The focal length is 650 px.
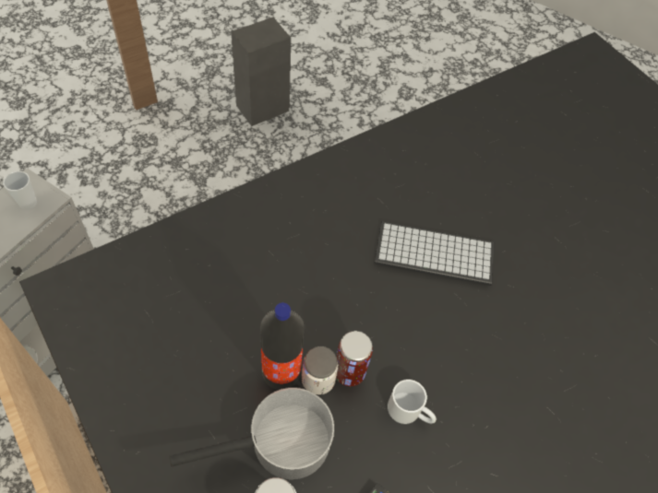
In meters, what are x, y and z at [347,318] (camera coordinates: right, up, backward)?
(0.045, -0.175, -1.580)

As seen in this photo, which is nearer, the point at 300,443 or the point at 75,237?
the point at 300,443

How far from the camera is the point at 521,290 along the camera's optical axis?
1658 mm

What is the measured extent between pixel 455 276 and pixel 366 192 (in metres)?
0.345

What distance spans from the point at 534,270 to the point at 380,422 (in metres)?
0.588

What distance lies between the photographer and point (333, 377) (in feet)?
4.632

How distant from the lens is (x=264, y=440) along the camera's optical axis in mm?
1400

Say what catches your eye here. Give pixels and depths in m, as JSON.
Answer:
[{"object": "jar", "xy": [319, 369], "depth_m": 1.388}, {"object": "pot", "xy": [281, 435], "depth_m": 1.409}, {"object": "mug", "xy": [409, 401], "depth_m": 1.472}, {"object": "bottle", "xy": [281, 346], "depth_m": 1.273}]

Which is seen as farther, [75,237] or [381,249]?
[75,237]

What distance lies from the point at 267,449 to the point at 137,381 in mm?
335

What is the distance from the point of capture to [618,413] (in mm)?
1497

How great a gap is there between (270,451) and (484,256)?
73.5cm

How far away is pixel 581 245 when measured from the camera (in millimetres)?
1748

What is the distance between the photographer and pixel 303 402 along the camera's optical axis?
142.6 cm

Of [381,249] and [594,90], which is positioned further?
[594,90]

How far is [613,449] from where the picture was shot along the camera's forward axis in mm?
1450

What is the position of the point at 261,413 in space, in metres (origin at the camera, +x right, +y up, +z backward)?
(-0.145, -0.359, -1.389)

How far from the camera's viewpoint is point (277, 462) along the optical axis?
1.377 meters
